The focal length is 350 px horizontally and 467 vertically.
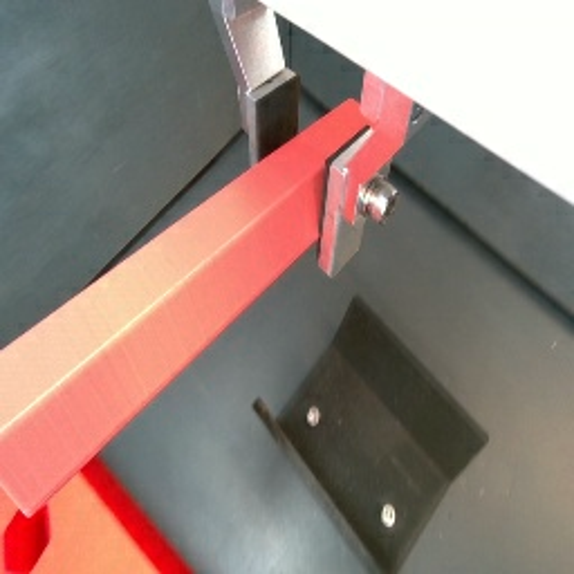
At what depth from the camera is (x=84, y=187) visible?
341mm

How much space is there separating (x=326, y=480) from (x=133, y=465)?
6.45 inches

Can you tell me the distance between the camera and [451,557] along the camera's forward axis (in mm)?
249

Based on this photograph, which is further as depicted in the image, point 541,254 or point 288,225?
point 541,254

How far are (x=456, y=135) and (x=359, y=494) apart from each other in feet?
0.82

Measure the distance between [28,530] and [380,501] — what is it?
262 mm

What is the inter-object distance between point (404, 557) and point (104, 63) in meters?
0.41

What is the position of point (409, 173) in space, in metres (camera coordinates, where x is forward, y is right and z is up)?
(0.347, 0.128, 0.086)

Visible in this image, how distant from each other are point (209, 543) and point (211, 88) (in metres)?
0.33

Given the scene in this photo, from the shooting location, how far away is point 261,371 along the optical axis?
31.2 cm

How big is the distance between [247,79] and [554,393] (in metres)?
0.30

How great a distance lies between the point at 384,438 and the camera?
27.4 centimetres

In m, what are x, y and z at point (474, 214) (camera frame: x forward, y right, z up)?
(0.317, 0.176, 0.051)

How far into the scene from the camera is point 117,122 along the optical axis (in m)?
0.34

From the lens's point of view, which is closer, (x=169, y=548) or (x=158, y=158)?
(x=169, y=548)

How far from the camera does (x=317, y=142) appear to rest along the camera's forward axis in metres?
0.14

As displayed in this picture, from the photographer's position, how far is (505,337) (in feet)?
0.97

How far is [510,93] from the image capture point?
6.2 cm

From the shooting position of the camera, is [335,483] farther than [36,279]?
No

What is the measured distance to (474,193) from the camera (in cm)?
31.5

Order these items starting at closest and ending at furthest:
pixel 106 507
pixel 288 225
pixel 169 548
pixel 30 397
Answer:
pixel 30 397, pixel 288 225, pixel 106 507, pixel 169 548

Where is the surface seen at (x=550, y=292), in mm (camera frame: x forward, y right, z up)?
(292, 227, -2)

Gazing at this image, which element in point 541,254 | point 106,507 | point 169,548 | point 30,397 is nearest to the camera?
point 30,397
